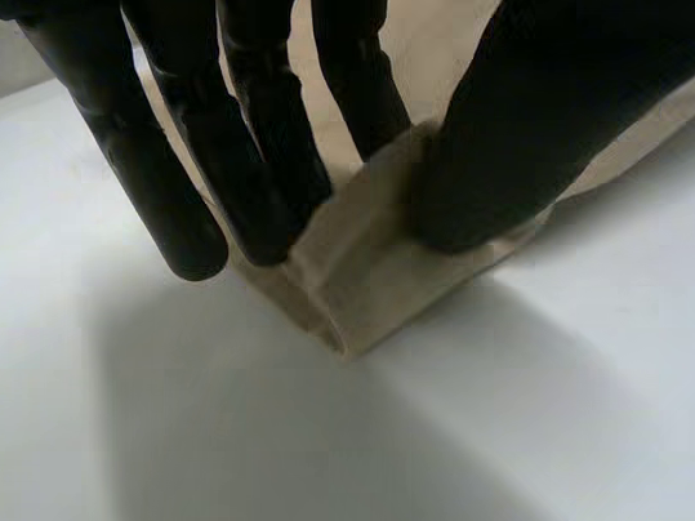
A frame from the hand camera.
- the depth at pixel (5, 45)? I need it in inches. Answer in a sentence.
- The depth is 21.8 inches.
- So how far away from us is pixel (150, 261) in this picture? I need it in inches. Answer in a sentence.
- The camera is 13.0 inches from pixel (150, 261).
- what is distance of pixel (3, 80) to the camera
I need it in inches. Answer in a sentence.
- It's roughly 22.1 inches from the lens.
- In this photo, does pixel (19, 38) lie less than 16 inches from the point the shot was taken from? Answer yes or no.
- No
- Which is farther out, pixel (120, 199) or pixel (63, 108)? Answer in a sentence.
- I'd go with pixel (63, 108).
